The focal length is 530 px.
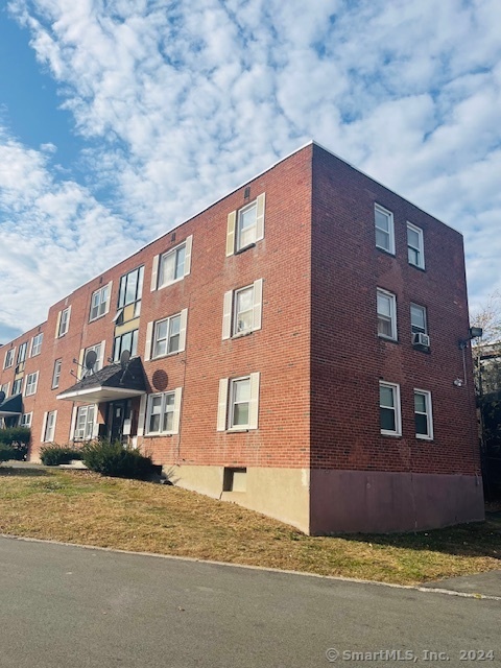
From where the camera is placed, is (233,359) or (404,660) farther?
(233,359)

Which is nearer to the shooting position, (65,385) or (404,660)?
(404,660)

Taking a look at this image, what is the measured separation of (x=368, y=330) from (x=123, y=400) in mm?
11087

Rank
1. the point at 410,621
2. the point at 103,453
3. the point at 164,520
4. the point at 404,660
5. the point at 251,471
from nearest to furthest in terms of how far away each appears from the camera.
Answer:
the point at 404,660 → the point at 410,621 → the point at 164,520 → the point at 251,471 → the point at 103,453

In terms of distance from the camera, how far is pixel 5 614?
555 centimetres

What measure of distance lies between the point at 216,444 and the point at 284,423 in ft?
9.79

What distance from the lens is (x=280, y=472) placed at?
1274 centimetres

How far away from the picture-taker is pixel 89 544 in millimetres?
9516

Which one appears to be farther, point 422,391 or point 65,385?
point 65,385

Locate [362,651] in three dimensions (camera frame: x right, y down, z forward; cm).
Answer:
(107, 303, 504)

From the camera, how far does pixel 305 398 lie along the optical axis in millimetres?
12695

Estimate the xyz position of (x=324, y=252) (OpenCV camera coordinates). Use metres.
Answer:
(1.99, -2.22, 14.29)

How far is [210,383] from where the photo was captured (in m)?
16.2

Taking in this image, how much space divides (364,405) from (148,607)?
8971 mm

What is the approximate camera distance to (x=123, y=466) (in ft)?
57.7

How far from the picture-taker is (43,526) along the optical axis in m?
10.6

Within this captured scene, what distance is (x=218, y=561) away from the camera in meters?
8.88

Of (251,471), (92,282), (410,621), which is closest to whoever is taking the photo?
(410,621)

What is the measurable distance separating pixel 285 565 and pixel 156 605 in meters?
3.42

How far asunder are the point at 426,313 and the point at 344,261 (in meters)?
4.06

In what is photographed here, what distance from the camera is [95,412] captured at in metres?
23.6

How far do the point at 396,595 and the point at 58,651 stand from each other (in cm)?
481

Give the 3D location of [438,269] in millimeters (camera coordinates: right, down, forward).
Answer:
(6459, -2201, 18109)
